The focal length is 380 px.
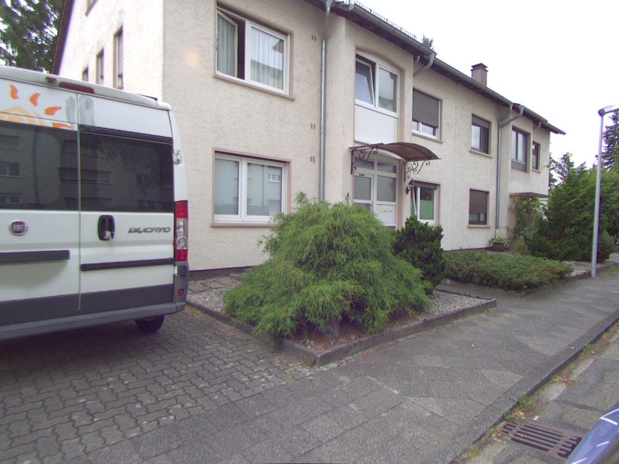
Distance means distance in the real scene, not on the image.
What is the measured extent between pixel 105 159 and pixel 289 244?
7.26ft

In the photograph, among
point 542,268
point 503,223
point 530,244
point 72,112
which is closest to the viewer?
point 72,112

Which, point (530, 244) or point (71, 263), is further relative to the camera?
point (530, 244)

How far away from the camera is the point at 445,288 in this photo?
25.7 feet

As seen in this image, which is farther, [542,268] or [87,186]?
[542,268]

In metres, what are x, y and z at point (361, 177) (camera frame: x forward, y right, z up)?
(11.59, 1.55, 1.58)

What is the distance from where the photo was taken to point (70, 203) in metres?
3.25

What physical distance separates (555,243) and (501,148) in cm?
548

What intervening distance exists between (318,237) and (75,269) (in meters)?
2.45

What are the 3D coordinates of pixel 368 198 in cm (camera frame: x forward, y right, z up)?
(960, 146, 81)

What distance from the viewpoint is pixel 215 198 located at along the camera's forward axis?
7447 mm

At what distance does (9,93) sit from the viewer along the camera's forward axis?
3045 mm

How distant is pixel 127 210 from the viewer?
3.58m

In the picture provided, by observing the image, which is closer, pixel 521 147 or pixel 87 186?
pixel 87 186

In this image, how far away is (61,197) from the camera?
3179mm

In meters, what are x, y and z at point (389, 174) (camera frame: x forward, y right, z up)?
(10.14, 2.11, 1.47)

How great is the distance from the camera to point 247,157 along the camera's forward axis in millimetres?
7962

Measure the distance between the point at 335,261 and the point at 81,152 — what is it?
9.10 ft

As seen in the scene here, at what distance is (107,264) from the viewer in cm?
345

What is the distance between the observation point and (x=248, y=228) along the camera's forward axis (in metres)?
7.88

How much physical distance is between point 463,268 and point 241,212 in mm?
4882

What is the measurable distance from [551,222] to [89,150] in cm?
1315

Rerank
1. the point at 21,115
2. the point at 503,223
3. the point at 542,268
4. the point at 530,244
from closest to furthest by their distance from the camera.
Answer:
the point at 21,115 → the point at 542,268 → the point at 530,244 → the point at 503,223
